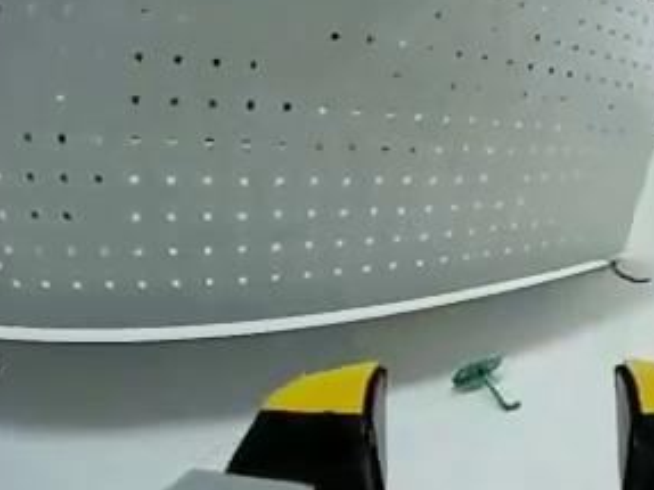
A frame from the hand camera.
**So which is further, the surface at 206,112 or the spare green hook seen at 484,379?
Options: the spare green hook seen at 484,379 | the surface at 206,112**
the spare green hook seen at 484,379

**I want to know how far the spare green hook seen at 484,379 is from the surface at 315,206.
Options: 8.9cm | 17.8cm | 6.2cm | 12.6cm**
17.8cm

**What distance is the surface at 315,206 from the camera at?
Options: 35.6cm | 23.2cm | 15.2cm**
35.6cm

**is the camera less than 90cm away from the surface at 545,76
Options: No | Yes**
Yes

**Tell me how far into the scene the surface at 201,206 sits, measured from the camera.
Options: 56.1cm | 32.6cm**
32.6cm

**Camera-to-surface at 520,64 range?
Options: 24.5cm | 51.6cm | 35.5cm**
35.5cm

